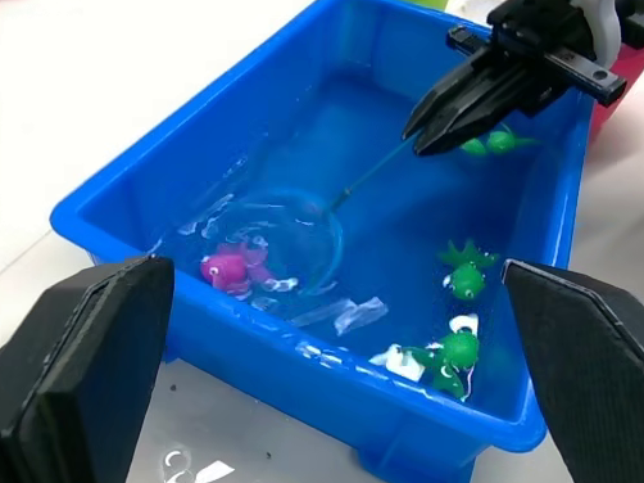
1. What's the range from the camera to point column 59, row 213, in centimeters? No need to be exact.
Roughly 19 cm from the viewpoint.
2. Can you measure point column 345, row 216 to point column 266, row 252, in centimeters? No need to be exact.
About 5 cm.
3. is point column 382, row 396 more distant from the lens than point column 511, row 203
no
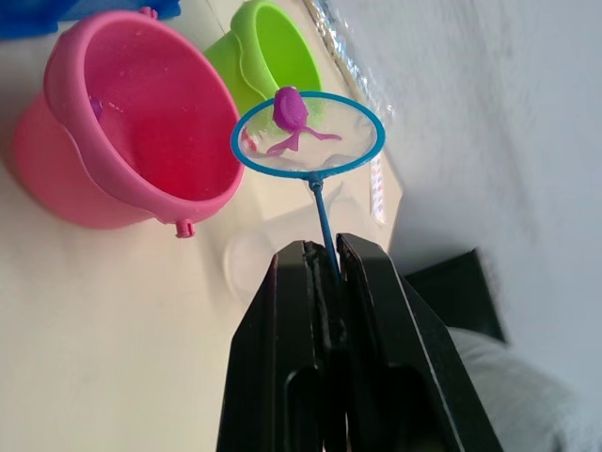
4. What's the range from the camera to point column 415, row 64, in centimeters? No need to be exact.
Roughly 76 cm from the viewpoint.
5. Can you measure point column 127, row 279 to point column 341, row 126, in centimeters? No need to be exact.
About 18 cm.
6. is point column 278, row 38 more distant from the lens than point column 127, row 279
yes
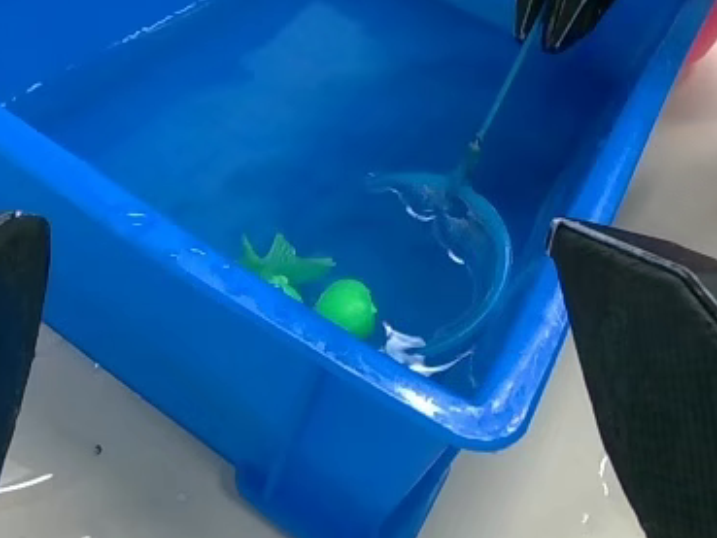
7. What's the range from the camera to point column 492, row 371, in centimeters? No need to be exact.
Roughly 16 cm from the viewpoint.
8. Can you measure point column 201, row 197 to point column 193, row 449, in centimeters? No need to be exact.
About 9 cm.
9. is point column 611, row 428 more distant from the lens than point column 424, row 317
no
